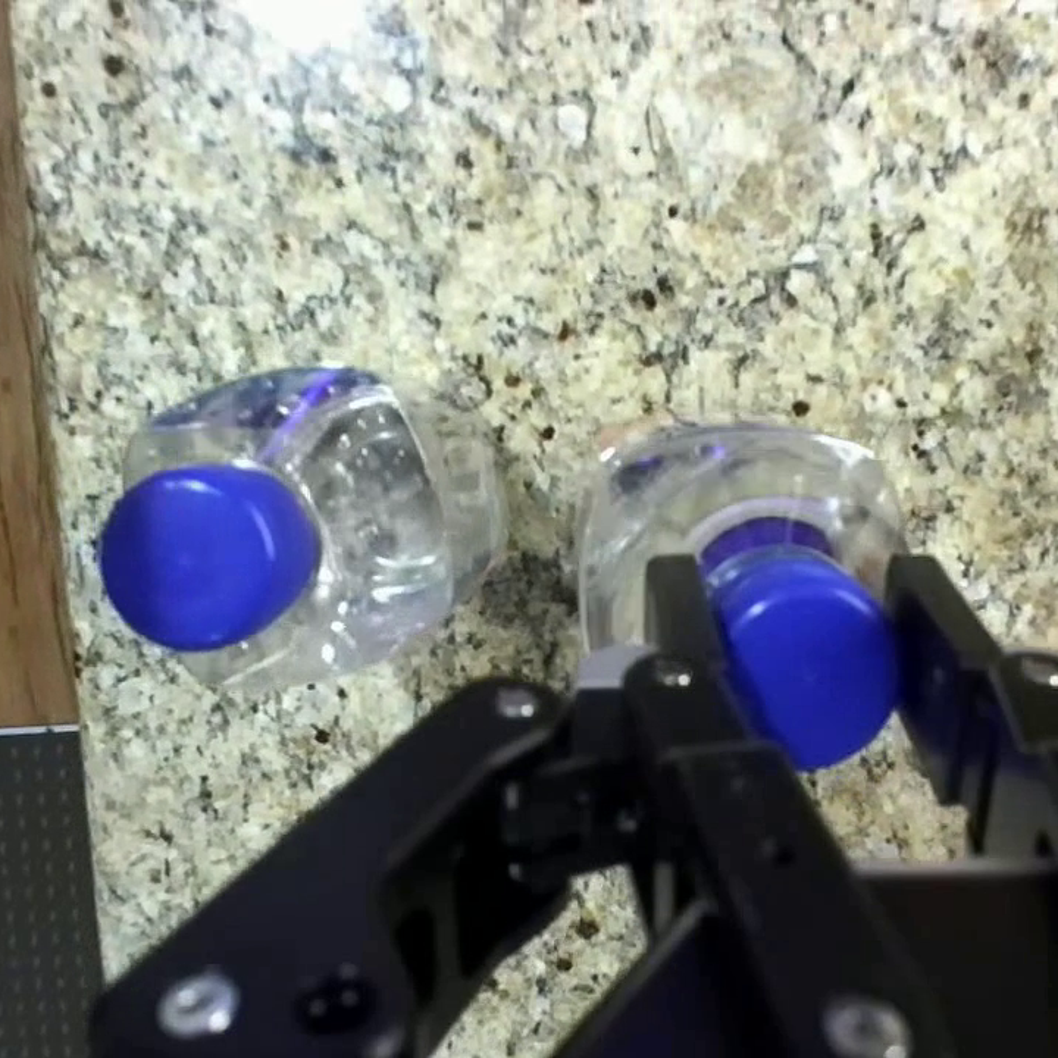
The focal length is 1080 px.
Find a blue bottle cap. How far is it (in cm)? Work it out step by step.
Location: (814, 667)
Edges: (782, 544), (839, 761)
Span in the image = sqrt((839 - 782)^2 + (761 - 544)^2) = 224 px
Actual span: about 3.3 cm
Depth = focal length * actual span / span in the image = 1080 * 3.3 / 224 = 15.9 cm
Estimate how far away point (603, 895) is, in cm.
36.2
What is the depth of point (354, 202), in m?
0.340
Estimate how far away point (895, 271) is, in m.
0.342
